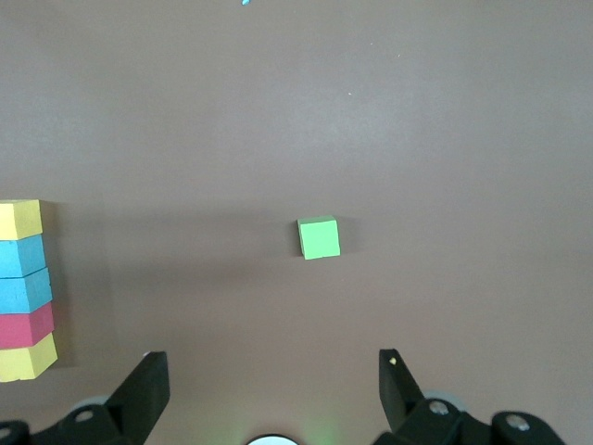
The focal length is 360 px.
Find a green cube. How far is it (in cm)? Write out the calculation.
Pixel: (320, 240)
Edge pixels: (300, 239), (337, 235)
Span in the image = sqrt((337 - 300)^2 + (239 - 235)^2) = 37 px
True span ≈ 6.0 cm
Distance from the camera = focal length * true span / span in the image = 360 * 6.0 / 37 = 58.4 cm
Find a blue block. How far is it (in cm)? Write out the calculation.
Pixel: (21, 257)
Edge pixels: (17, 240), (24, 275)
Span in the image = sqrt((24 - 17)^2 + (275 - 240)^2) = 36 px
True span ≈ 5.9 cm
Distance from the camera = focal length * true span / span in the image = 360 * 5.9 / 36 = 59.0 cm
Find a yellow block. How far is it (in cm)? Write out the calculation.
Pixel: (21, 363)
Edge pixels: (23, 348), (33, 378)
Span in the image = sqrt((33 - 23)^2 + (378 - 348)^2) = 32 px
True span ≈ 5.5 cm
Distance from the camera = focal length * true span / span in the image = 360 * 5.5 / 32 = 61.9 cm
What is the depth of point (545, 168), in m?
0.632
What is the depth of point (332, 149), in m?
0.614
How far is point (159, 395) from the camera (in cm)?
14.2
